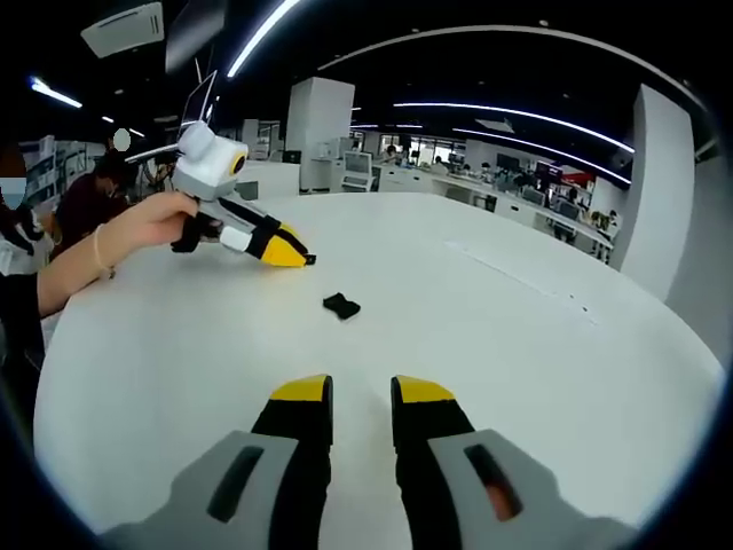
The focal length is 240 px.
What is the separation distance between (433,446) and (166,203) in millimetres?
307

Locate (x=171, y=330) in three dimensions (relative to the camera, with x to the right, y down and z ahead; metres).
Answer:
(-0.171, 0.051, 0.156)

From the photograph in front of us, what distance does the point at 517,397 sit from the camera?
133 mm

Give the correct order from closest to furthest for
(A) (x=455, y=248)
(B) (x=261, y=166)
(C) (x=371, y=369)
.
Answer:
(C) (x=371, y=369)
(A) (x=455, y=248)
(B) (x=261, y=166)

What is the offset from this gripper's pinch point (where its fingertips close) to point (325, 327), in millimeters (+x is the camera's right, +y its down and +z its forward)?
(-44, -11, 64)

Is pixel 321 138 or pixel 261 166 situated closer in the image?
pixel 261 166

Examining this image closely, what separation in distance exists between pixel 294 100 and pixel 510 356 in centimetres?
570.3

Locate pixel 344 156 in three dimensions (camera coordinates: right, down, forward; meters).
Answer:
(-0.327, -1.781, 3.373)

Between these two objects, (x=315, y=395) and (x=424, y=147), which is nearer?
(x=315, y=395)

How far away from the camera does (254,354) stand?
6.11 inches

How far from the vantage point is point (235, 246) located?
223mm

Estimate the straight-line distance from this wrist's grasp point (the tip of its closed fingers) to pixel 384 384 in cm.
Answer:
2.6

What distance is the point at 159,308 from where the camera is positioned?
0.571 feet

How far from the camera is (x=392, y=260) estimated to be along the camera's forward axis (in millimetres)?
319

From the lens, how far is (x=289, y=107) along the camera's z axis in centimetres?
426.2

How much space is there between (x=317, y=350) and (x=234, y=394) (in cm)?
7.0

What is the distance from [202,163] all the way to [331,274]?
19.4 cm

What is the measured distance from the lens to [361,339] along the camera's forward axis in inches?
7.18

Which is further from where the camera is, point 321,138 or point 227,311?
point 321,138

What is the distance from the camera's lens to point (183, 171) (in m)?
0.184

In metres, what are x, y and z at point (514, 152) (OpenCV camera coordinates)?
(3.344, -2.683, 4.136)

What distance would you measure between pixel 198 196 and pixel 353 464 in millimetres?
270

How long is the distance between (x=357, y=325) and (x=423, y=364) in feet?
0.209

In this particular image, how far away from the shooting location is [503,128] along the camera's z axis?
3.811m

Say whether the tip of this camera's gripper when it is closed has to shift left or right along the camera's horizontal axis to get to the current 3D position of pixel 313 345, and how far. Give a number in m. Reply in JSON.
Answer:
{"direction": "left", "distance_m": 0.051}

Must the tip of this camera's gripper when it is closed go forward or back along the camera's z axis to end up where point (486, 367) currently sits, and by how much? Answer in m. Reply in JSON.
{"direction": "forward", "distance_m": 0.033}

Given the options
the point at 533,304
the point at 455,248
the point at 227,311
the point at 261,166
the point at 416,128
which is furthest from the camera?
the point at 416,128
